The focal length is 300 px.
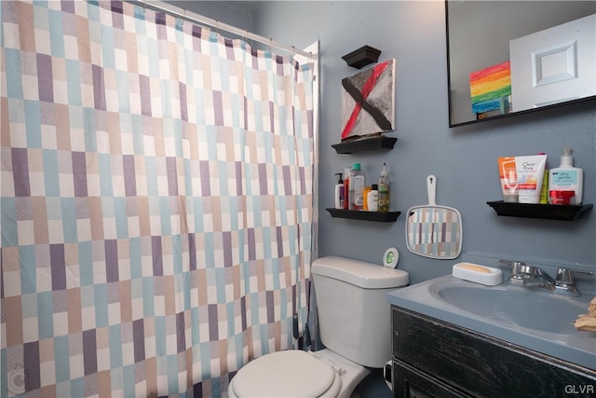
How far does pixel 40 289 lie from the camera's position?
107cm

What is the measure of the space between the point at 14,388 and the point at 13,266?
0.42 m

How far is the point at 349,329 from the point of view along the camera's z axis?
136 centimetres

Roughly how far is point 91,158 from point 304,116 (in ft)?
3.50

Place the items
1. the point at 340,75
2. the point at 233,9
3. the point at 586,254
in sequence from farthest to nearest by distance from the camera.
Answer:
the point at 233,9 → the point at 340,75 → the point at 586,254

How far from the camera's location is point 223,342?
1.44 meters

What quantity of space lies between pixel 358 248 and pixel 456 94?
85cm

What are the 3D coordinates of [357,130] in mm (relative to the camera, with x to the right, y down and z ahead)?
(309, -355, 1582)

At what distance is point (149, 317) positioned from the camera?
1.26 meters

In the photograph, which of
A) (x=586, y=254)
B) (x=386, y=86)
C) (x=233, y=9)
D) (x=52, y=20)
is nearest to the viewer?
(x=586, y=254)

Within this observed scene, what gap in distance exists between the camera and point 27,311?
105cm

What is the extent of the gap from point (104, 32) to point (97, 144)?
43 centimetres

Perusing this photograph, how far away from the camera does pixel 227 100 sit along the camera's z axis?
145cm

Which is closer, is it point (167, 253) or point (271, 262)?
point (167, 253)

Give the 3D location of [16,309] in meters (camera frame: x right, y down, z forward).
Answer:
(-0.96, 0.38, 1.04)

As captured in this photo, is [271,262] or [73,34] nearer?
[73,34]

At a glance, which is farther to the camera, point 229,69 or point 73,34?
point 229,69

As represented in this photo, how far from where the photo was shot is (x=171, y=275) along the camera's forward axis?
4.30 ft

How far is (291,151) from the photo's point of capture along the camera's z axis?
1.68 metres

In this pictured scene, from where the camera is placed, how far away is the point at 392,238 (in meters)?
1.43

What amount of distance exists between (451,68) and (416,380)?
1.11 meters

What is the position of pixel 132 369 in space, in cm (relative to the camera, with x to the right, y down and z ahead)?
(-67, 69, 123)

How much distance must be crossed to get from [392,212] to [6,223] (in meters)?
1.44
